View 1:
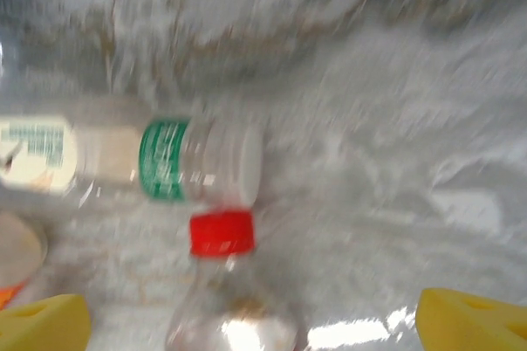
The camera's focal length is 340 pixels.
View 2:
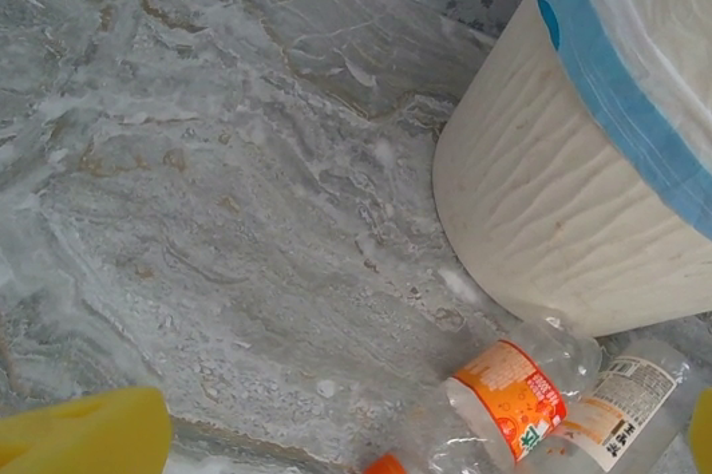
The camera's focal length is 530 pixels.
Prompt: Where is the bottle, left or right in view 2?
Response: Right.

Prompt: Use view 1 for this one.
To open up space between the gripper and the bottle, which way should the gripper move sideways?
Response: Right.

